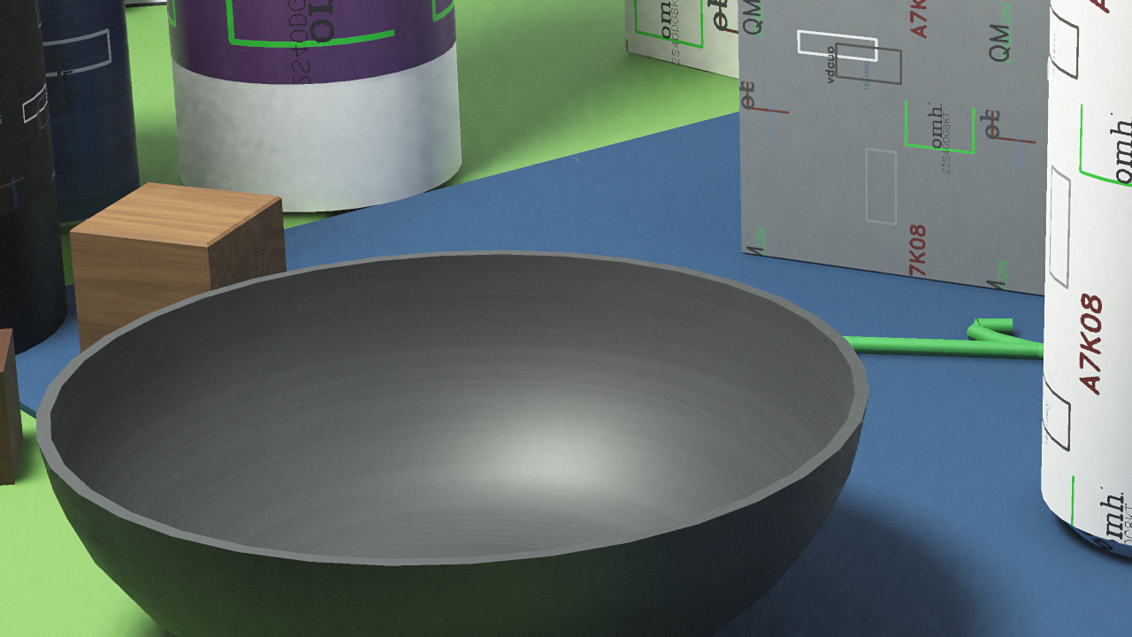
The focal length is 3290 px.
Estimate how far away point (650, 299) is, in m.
0.77
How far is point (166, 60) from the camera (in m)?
1.16
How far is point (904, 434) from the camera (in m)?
0.81
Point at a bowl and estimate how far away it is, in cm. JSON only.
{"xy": [456, 448], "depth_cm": 77.3}
